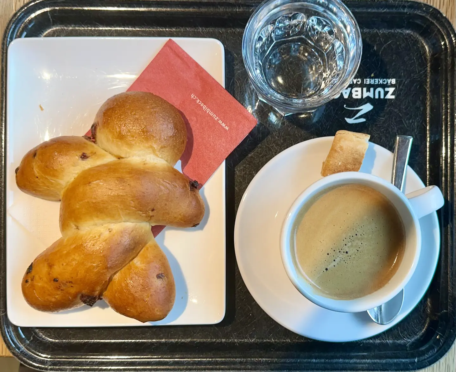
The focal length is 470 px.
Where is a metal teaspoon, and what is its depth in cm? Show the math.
Pixel: (396, 180)
Edge pixels: (385, 323), (403, 136)
Apparent span = sqrt((403 - 385)^2 + (323 - 136)^2) = 188 px
True span: about 13.6 cm
Distance from the camera = focal length * true span / apparent span = 470 * 13.6 / 188 = 34.0 cm
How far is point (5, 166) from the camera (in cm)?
36.1
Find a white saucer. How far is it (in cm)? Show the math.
Pixel: (267, 237)
Edge pixels: (258, 173), (380, 332)
Apparent span = sqrt((380 - 258)^2 + (332 - 173)^2) = 200 px
True span: about 14.6 cm
Distance from the camera = focal length * true span / apparent span = 470 * 14.6 / 200 = 34.3 cm
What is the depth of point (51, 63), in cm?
35.7
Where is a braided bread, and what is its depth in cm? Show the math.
Pixel: (112, 208)
Edge pixels: (89, 303), (140, 93)
Apparent span = sqrt((140 - 89)^2 + (303 - 93)^2) = 216 px
True span: about 14.6 cm
Distance from the camera = focal length * true span / apparent span = 470 * 14.6 / 216 = 31.8 cm
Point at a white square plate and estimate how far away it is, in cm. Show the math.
Pixel: (70, 110)
Edge pixels: (49, 37), (154, 322)
Apparent span = sqrt((154 - 49)^2 + (322 - 37)^2) = 304 px
True span: about 23.0 cm
Distance from the camera = focal length * true span / apparent span = 470 * 23.0 / 304 = 35.6 cm
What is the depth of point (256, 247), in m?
0.34
